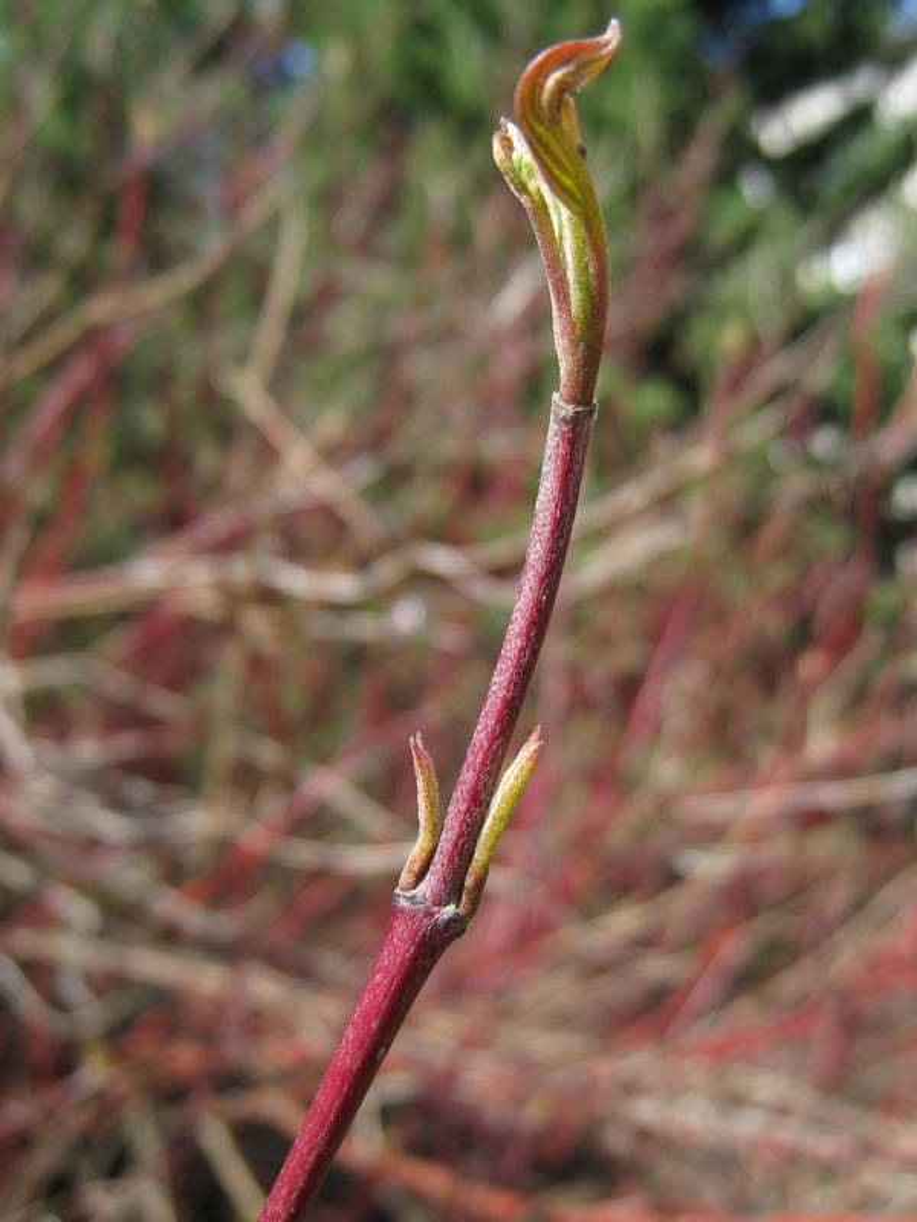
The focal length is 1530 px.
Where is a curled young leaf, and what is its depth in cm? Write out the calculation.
Position in the image: (561, 202)
Opposite edges: (549, 49), (580, 400)
Apparent size = √((580 - 549)² + (400 - 49)²) = 352 px
Real size ≈ 2.2 cm
Depth = focal length × real size / apparent size = 1530 × 2.2 / 352 = 9.6 cm
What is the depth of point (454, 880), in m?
0.103
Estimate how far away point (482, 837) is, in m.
0.103
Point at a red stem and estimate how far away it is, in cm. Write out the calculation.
Position in the image: (517, 648)
Opposite edges: (439, 905), (590, 405)
Apparent size = √((590 - 439)² + (905 - 405)²) = 522 px
Real size ≈ 3.3 cm
Depth = focal length × real size / apparent size = 1530 × 3.3 / 522 = 9.7 cm
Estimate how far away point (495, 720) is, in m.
0.097
